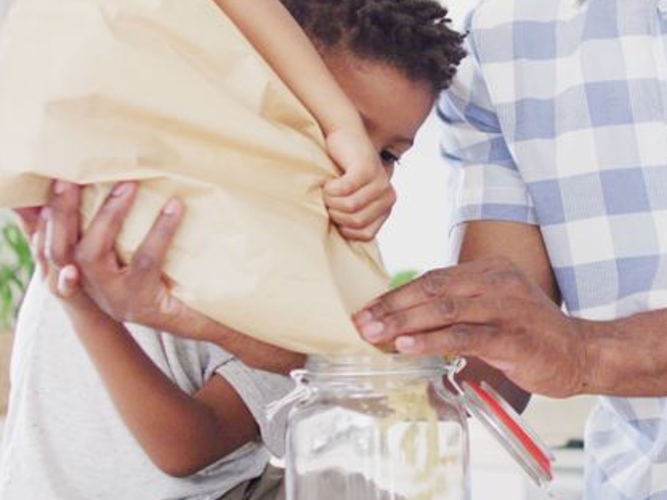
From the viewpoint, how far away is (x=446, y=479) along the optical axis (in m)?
1.11

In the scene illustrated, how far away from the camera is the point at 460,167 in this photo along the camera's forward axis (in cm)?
155

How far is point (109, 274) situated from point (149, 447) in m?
0.26

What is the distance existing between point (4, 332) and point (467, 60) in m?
2.46

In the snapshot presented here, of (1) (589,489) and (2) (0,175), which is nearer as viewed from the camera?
(2) (0,175)

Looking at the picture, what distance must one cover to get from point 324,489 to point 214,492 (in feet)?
0.94

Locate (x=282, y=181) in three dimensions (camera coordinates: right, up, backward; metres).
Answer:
(-0.03, 0.04, -1.05)

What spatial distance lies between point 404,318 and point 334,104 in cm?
16

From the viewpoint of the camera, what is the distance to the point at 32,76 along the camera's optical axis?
0.98m

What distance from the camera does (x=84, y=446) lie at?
1.30 metres

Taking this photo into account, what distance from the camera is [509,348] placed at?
43.5 inches

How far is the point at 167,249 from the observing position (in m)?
1.02

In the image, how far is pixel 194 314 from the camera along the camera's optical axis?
1080 millimetres

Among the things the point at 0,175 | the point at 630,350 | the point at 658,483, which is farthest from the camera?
the point at 658,483

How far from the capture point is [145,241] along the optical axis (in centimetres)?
102

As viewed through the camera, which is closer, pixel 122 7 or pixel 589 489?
pixel 122 7

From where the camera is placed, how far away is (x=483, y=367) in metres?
1.41

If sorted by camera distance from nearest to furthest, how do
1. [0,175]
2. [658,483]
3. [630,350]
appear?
1. [0,175]
2. [630,350]
3. [658,483]

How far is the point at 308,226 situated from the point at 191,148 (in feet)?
0.31

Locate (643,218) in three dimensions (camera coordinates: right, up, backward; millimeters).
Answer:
(258, 26, -1424)

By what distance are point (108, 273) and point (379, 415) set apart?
0.64 ft

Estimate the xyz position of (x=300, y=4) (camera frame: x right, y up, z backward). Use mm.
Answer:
(-26, 196, -1382)
